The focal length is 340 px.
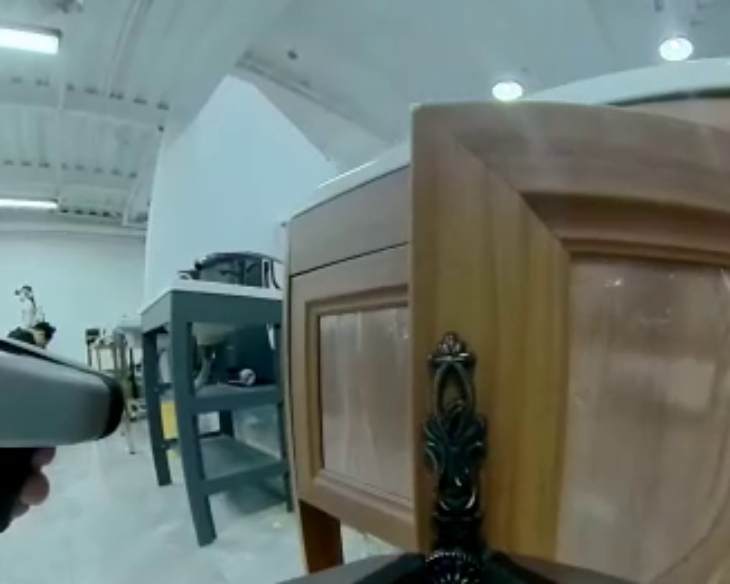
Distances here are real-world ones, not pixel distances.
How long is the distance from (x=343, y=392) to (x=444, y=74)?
6680 mm

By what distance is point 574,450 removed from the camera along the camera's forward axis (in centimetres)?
11.0

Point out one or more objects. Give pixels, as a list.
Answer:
- door handle (455, 468)

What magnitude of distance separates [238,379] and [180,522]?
1.54 metres

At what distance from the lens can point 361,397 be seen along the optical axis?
1.084 ft

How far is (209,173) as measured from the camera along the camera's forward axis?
11.600 ft

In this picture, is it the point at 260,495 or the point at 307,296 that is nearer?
the point at 307,296

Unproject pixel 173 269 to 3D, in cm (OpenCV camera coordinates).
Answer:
(-168.6, -25.3, 303.3)

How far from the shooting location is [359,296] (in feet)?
1.12

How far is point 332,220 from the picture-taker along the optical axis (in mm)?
385

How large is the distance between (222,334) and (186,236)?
2.32 meters

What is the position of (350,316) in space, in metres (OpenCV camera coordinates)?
(-0.015, 0.024, 0.353)

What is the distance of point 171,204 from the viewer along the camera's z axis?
3060mm

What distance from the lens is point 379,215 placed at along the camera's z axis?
0.33 meters

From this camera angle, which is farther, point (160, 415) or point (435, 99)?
point (435, 99)

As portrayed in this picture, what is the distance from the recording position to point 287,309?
1.435ft

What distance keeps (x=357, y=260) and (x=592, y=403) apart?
0.872 feet

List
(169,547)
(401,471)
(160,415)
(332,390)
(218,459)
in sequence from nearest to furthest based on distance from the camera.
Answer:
(401,471) < (332,390) < (169,547) < (218,459) < (160,415)
